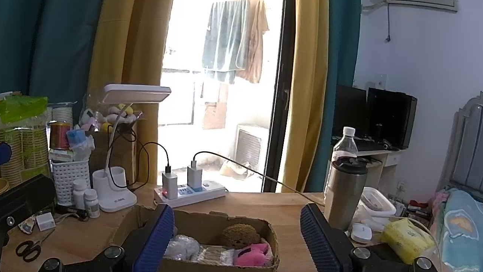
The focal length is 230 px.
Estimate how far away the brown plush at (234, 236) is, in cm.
40.7
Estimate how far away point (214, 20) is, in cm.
172.8
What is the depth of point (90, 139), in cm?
49.0
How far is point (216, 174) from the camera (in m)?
2.217
